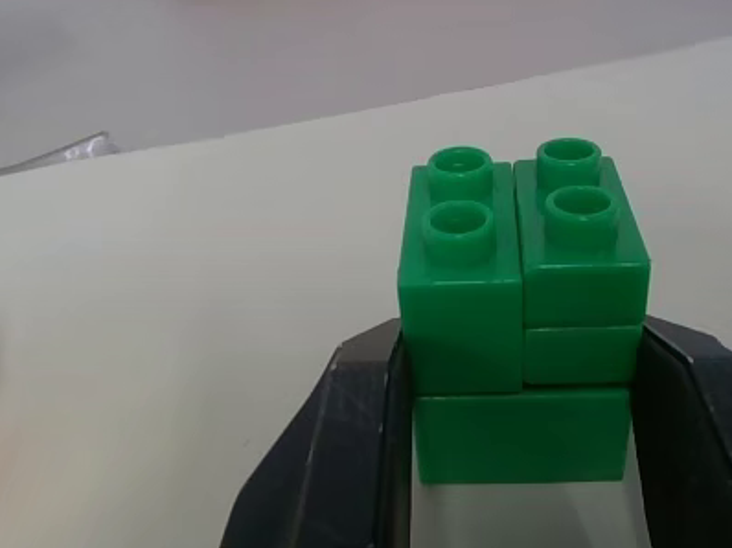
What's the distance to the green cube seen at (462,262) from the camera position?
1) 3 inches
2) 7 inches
1) 3 inches
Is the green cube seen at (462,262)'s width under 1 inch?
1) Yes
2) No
1) Yes
